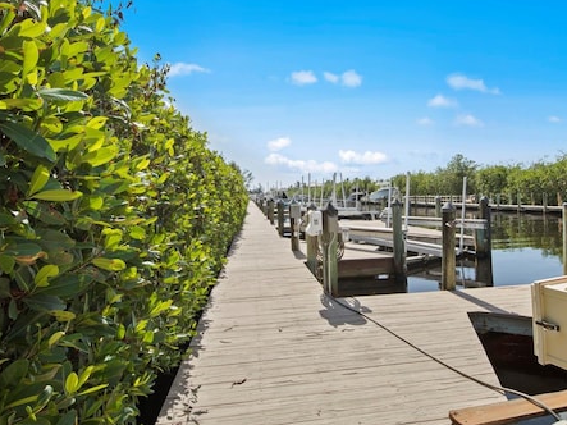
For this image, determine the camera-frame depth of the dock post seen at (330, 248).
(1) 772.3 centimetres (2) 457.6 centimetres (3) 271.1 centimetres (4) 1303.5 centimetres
2
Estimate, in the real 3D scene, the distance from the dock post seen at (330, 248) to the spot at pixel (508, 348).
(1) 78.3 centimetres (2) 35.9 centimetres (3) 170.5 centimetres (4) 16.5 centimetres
3
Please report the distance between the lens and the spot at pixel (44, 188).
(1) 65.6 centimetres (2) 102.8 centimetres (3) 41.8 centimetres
2
